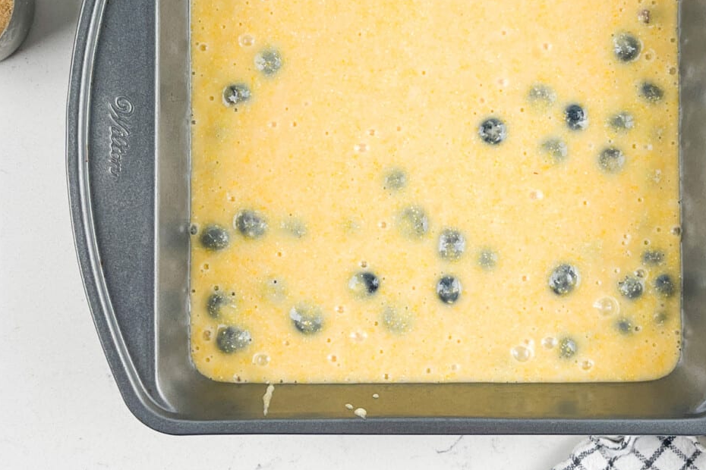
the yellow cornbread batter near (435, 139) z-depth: 63 cm.
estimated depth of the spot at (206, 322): 63 cm.
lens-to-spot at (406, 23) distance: 63 cm.
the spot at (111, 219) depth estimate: 59 cm.
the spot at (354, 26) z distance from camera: 63 cm.
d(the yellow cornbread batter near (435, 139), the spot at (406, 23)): 5 cm.
